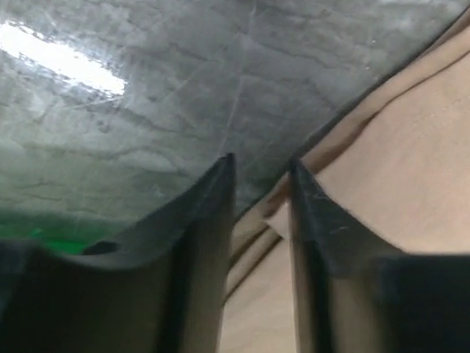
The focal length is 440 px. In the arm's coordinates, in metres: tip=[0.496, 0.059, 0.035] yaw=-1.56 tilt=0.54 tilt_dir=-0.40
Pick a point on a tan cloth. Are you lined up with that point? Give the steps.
Tan cloth: pixel (457, 158)
Where the gripper would land: (252, 144)
Gap right in the picture ~ 0.086 m
Gap up in the picture ~ -0.013 m
Picture right, in the arm's axes = (cos(yaw), sin(yaw)) = (cos(-1.56), sin(-1.56)) = (0.011, -1.000)
Picture up, in the arm's axes = (-sin(yaw), cos(yaw)) = (1.000, 0.011)
Move = gap right * picture right + gap up * picture up = 0.086 * (0.011, -1.000) + (-0.013) * (1.000, 0.011) = (-0.012, -0.086) m
Target = tip + move = (0.496, 0.059) + (-0.012, -0.086) = (0.484, -0.027) m
Distance to move = sqrt((-0.012)**2 + (-0.086)**2) = 0.087 m
Lined up (within 0.02 m)? 0.087 >= 0.02, so no
